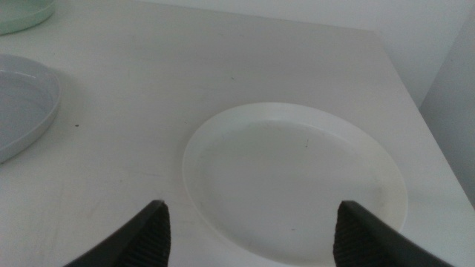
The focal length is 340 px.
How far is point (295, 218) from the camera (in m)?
0.268
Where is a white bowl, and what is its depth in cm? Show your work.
Position in the image: (297, 178)
Edge pixels: (185, 148), (404, 221)
Span in pixels = √((404 - 185)² + (221 - 148)²) = 231 px
Real span ≈ 18.9 cm
Distance from the camera = focal length · real span / span in pixels = 340 · 18.9 / 231 = 27.8 cm
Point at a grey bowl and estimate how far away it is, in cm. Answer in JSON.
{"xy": [18, 104], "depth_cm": 34.5}
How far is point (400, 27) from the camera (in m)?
0.601
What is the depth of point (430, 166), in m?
0.337
